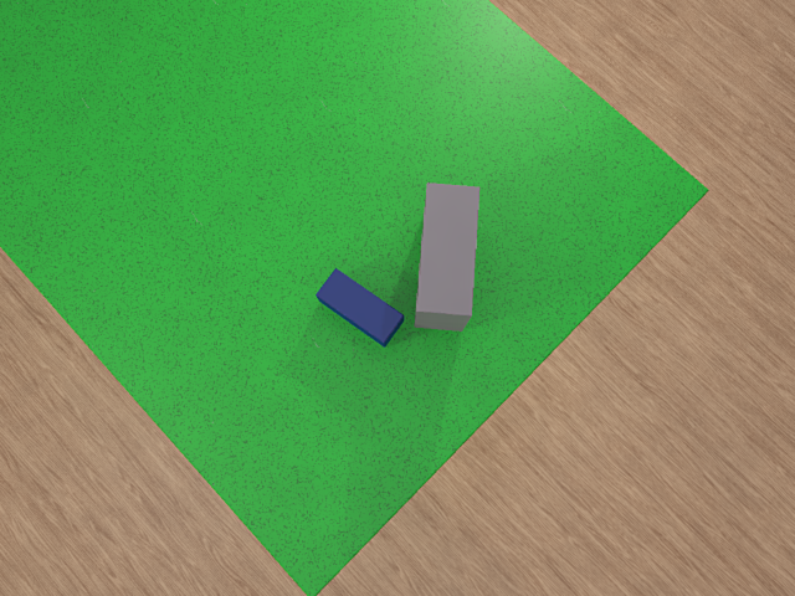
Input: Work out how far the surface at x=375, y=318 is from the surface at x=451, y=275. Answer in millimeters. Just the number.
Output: 116
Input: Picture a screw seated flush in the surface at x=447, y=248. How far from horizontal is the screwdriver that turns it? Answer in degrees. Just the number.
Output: 90
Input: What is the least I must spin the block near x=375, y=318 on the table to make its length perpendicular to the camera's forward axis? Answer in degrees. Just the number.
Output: 35
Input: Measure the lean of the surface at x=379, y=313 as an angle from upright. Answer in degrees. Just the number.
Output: 90
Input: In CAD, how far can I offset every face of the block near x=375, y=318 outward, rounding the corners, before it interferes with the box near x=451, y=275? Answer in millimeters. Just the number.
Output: 14
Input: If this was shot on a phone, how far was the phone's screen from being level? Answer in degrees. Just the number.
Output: 12
